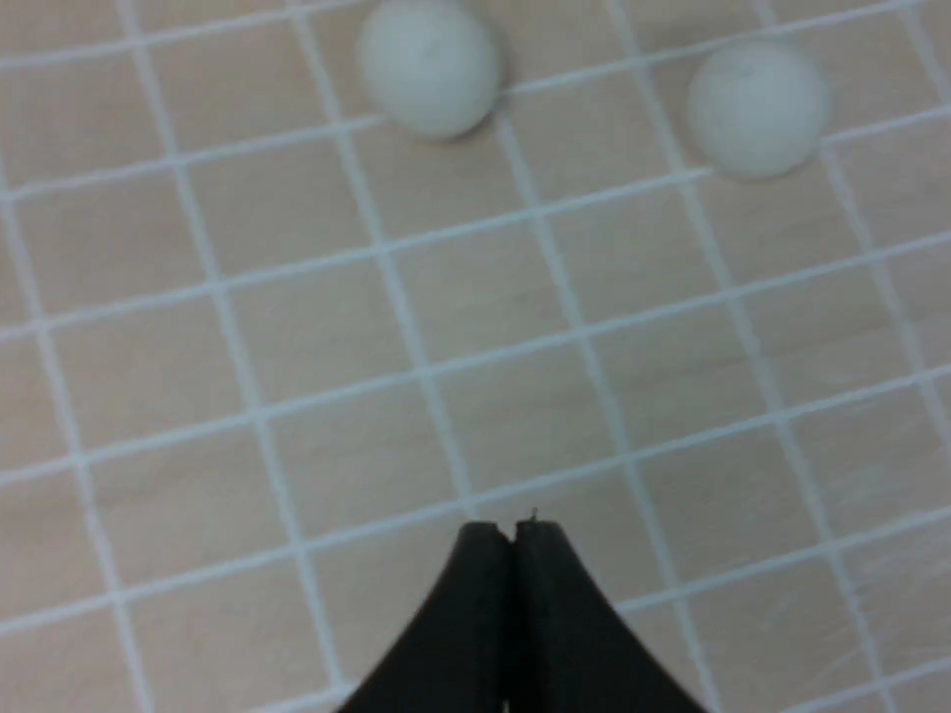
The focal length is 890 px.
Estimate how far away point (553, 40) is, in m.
0.276
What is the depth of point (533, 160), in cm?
26.7
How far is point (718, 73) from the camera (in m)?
0.246
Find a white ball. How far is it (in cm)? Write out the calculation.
Position in the image: (758, 112)
Endpoints: (687, 108), (832, 108)
Apparent size = 832 - 687 = 145 px
Actual size ≈ 3.9 cm
Depth = focal length × actual size / apparent size = 890 × 3.9 / 145 = 23.9 cm
